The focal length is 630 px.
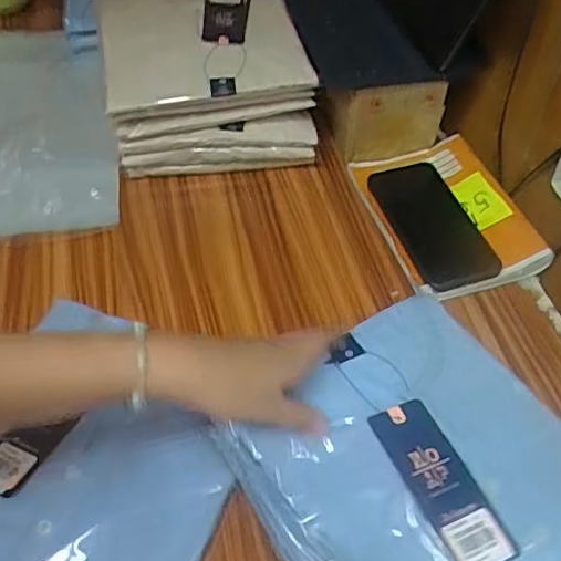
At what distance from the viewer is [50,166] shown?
27.49 inches

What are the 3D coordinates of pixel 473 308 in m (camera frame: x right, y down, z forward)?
(0.187, 0.027, 0.601)

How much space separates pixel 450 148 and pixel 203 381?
475mm

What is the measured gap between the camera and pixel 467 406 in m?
0.446

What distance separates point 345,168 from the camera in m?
0.728

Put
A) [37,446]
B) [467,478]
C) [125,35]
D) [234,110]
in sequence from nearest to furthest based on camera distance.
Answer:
1. [467,478]
2. [37,446]
3. [234,110]
4. [125,35]

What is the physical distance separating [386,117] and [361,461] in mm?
413

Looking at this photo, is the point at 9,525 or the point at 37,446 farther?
the point at 37,446

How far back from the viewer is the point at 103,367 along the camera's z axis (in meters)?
0.346

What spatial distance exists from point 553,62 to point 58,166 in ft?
1.710

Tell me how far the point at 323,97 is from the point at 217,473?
1.350 feet

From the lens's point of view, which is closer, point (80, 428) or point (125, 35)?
point (80, 428)

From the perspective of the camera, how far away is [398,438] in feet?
1.382

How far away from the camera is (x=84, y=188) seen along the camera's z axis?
2.322 feet

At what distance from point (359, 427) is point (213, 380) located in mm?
113

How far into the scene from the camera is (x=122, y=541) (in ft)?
1.406

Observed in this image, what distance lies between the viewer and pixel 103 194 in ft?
2.347

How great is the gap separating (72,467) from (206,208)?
1.190 ft

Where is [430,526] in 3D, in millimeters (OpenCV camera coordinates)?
(93, 152, 383)

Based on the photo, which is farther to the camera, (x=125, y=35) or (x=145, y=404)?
(x=125, y=35)

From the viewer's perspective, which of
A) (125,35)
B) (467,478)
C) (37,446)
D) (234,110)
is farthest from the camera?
(125,35)

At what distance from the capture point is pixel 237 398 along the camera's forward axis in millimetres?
393

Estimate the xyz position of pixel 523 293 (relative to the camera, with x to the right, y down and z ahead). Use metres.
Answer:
(0.241, 0.013, 0.611)
